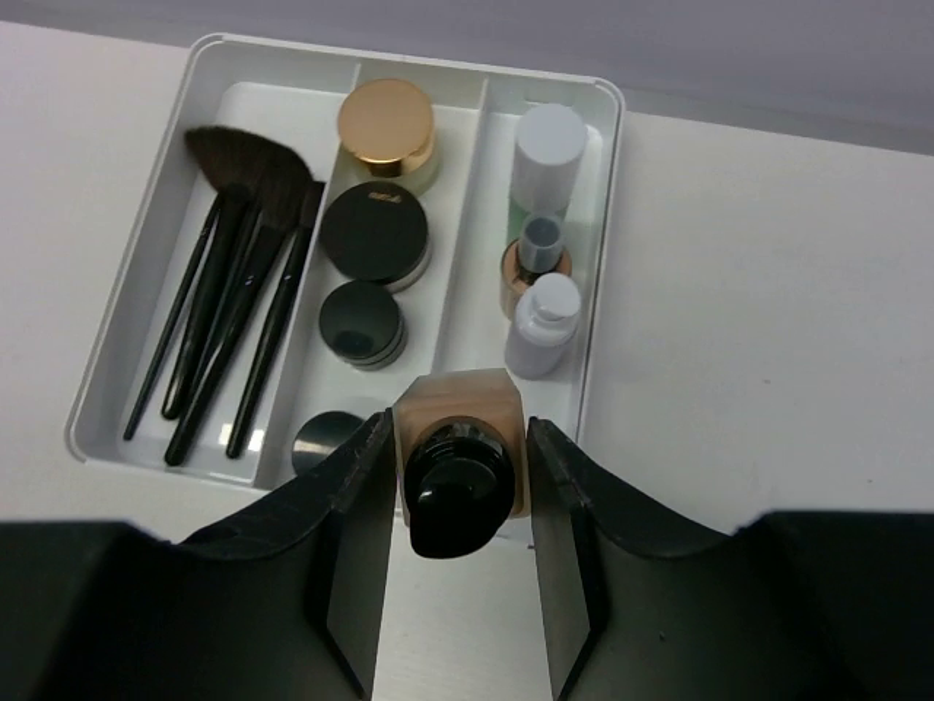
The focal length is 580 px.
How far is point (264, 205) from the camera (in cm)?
35.6
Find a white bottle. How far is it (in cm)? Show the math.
Position in the image: (543, 329)
Opposite edges: (514, 317), (572, 336)
Size in the image = √((572 - 514)² + (336 - 317)²) = 61 px
Real size ≈ 2.7 cm
Depth = focal length × real size / size in the image = 580 × 2.7 / 61 = 25.7 cm
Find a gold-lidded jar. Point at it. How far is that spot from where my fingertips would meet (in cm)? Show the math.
Where the fingertips would meet: at (462, 429), depth ≈ 14.9 cm
Gold-lidded jar: at (387, 116), depth ≈ 32.9 cm
Forward = object depth - fingertip depth = 32.9 - 14.9 = 18.0 cm
Right of the fingertips ≈ -4.3 cm
Down from the fingertips ≈ -15.4 cm
Straight-line distance = √(forward² + right² + down²) = √(18.0² + (-4.3)² + (-15.4)²) = 24.1 cm
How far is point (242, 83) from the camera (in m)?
0.389
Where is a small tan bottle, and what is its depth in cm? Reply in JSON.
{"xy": [461, 466], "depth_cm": 11.0}
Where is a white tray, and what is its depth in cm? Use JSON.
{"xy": [280, 91], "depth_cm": 38.9}
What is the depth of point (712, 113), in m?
0.387
